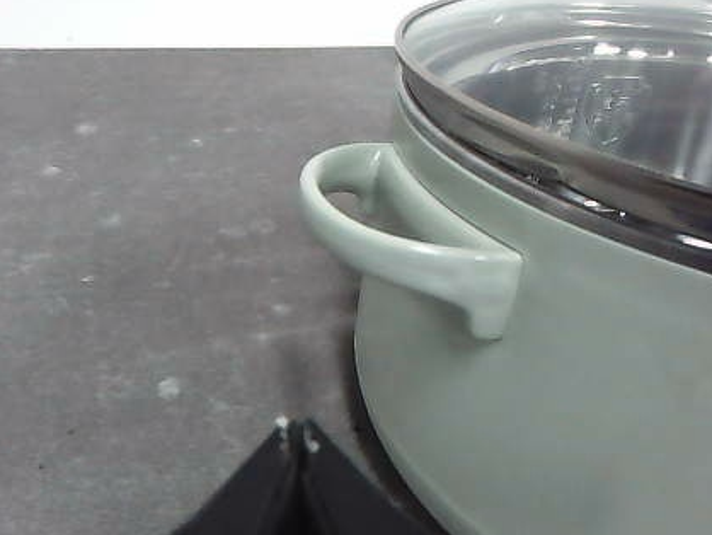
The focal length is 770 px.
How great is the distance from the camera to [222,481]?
0.276 metres

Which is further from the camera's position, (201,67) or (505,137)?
(201,67)

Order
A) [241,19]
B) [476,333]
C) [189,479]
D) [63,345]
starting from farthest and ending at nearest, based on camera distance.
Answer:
1. [241,19]
2. [63,345]
3. [189,479]
4. [476,333]

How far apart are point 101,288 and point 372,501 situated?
303 mm

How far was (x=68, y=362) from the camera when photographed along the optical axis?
0.325 meters

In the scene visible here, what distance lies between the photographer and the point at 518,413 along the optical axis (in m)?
0.205

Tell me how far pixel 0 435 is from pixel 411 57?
20.3 cm

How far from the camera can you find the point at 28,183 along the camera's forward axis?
0.465m

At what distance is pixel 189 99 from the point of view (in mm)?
608

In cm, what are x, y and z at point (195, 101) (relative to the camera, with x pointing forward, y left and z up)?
(60.5, 12.7, 13.1)

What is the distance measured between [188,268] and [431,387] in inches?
7.96

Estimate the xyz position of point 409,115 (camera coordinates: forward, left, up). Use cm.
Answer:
(22.3, -1.5, 4.3)

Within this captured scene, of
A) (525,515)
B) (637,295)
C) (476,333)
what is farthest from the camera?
(525,515)

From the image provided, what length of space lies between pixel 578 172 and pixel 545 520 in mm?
98

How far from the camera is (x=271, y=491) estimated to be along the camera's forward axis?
10.1 cm

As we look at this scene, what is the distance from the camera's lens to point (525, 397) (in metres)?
0.201

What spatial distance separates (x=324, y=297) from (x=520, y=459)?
187 millimetres

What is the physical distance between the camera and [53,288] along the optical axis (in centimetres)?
36.9

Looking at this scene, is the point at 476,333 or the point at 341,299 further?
the point at 341,299

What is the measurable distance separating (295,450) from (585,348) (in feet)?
0.303

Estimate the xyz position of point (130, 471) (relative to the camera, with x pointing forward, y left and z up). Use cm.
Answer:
(27.6, 8.3, -7.5)

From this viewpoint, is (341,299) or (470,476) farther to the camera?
(341,299)

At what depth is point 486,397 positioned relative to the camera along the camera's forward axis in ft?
0.695
